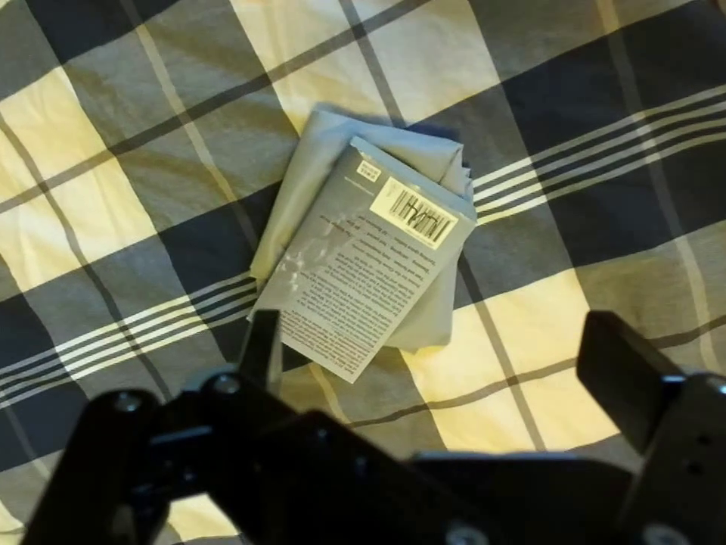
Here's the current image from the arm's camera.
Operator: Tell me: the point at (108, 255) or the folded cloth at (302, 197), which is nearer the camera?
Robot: The folded cloth at (302, 197) is closer to the camera.
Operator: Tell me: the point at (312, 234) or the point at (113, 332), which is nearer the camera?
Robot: The point at (312, 234) is closer to the camera.
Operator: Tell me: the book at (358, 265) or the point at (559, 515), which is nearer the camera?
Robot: The point at (559, 515) is closer to the camera.
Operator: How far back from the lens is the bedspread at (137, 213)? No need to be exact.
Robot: 481 mm from the camera.
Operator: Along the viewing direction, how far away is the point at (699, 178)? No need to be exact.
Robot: The camera is 423 mm from the point at (699, 178).
